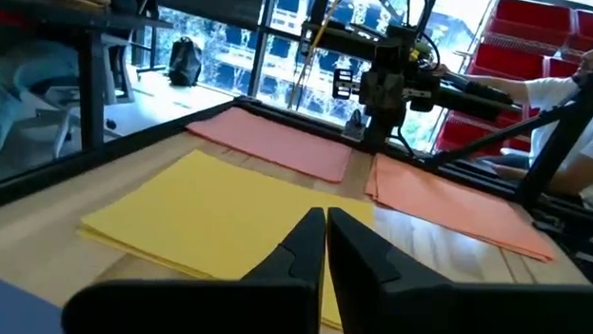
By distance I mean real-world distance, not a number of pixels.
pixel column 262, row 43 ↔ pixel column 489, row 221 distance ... 256.9 cm
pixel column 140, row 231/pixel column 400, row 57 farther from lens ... Pixel column 400, row 57
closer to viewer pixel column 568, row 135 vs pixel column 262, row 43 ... Pixel column 568, row 135
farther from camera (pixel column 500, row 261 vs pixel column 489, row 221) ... Pixel column 489, row 221
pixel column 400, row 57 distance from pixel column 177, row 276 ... 51.1 cm
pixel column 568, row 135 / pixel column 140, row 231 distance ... 77.4 cm
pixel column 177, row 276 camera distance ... 29.9 cm
